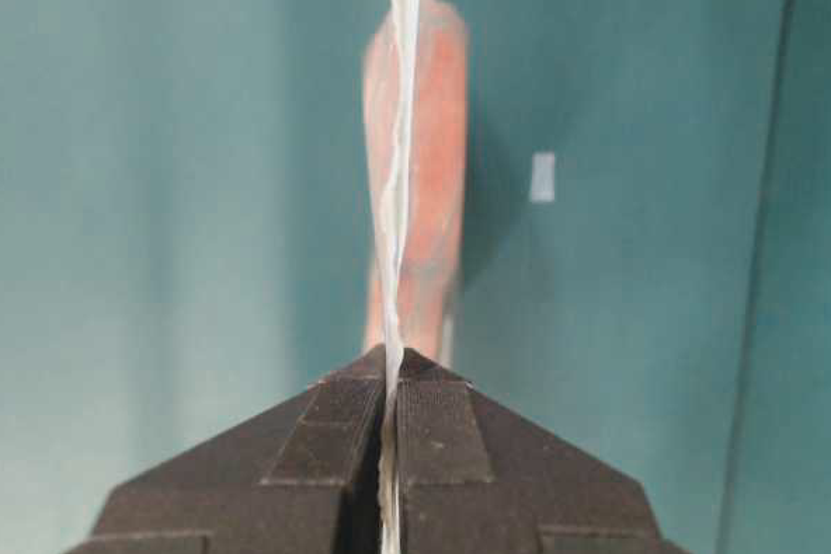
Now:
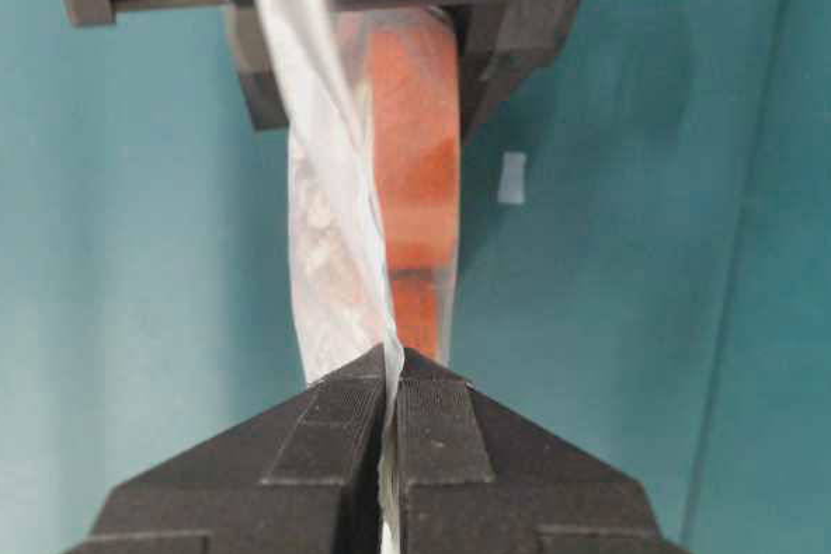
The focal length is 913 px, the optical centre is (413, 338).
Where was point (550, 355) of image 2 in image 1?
[583, 353]
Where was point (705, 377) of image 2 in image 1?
[738, 376]
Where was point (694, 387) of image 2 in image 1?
[727, 386]
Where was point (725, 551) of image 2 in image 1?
out of view
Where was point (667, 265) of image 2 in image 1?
[697, 264]
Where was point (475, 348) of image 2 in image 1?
[508, 345]
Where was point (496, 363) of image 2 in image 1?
[529, 361]
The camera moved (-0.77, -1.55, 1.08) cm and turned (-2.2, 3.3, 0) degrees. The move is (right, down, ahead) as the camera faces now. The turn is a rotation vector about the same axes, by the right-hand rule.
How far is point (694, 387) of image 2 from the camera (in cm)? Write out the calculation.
Match in image 1: (727, 386)
Lens distortion: small
With the camera's turn undone = (727, 386) rotated by (2.2, -3.3, 0) degrees = (669, 350)
Shift in y = 350 - 387 = -37 px
Pixels from centre = 350 - 338 = 12 px
Depth = (focal length × move down - pixels from centre × move ahead) / shift = (913 × (-1.55) - 12 × 1.08) / (-37) = (-1415.15 - 12.96) / (-37) = -1428.11 / (-37) = 38.6 cm
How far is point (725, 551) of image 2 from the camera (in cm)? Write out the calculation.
Match in image 1: out of view, so can't triangulate
Estimated depth ≈ 41.4 cm
